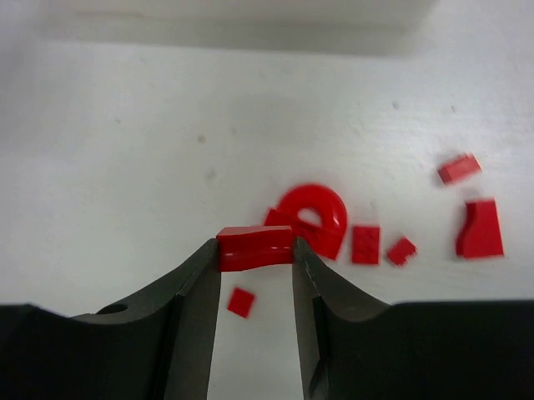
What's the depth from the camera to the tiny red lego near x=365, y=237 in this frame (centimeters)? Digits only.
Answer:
20.1
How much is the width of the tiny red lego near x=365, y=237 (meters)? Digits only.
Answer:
0.016
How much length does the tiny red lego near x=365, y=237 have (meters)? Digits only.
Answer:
0.023
